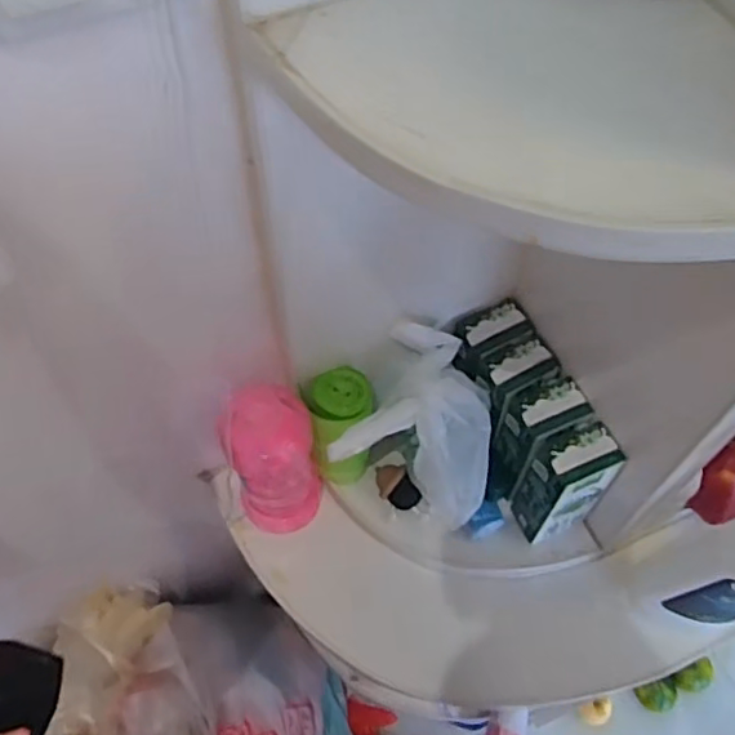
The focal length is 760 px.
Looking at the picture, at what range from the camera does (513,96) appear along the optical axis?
346 mm

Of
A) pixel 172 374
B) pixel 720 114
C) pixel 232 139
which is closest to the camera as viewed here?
pixel 720 114

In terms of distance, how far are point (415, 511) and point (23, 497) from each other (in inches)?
12.90

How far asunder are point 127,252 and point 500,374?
11.98 inches

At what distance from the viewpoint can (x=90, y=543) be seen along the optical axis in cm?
72.4

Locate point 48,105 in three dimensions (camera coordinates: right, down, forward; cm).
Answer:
(-14.7, -12.1, 34.8)

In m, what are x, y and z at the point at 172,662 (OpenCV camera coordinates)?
(-0.208, 0.314, 0.805)

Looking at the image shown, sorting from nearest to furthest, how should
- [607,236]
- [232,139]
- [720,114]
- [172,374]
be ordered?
1. [607,236]
2. [720,114]
3. [232,139]
4. [172,374]

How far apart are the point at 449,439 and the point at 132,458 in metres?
0.273

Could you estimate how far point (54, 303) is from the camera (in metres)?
0.462

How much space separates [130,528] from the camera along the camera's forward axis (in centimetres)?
74.1

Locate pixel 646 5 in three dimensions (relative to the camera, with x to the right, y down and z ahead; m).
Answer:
(0.130, -0.168, 0.351)

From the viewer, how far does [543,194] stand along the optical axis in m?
0.292

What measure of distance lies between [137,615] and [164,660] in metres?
0.060

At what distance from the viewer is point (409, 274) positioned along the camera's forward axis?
55.8 centimetres

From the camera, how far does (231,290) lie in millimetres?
518

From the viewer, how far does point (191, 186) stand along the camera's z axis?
432 millimetres

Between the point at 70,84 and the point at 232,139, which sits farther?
the point at 232,139

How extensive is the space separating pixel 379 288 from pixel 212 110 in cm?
20.5

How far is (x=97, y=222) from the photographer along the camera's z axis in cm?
42.7

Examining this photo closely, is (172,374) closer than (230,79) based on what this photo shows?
No

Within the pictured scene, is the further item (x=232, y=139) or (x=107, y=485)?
(x=107, y=485)

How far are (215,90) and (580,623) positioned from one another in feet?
1.738
